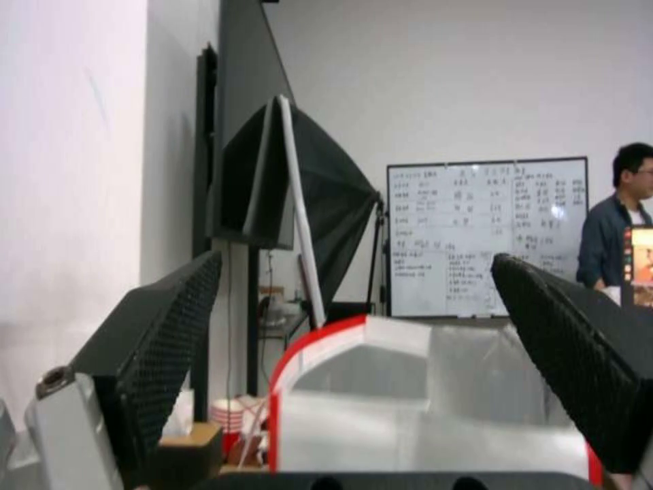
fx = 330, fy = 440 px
the depth at the point at (x=15, y=344)?
0.77m
Find the real distance, not the image one, between the point at (x=15, y=344) and the point at (x=413, y=222).
2.21m
Pick the farther one: the point at (x=260, y=203) or the point at (x=541, y=216).
The point at (x=541, y=216)
The point at (x=413, y=222) or the point at (x=117, y=162), which one's closer?
The point at (x=117, y=162)
The point at (x=392, y=220) — depth?
2.49m
Report the depth value at the point at (x=538, y=51).
2.71m
Please determine how far apart the point at (x=541, y=216) and the point at (x=538, y=51) are.
1.10m
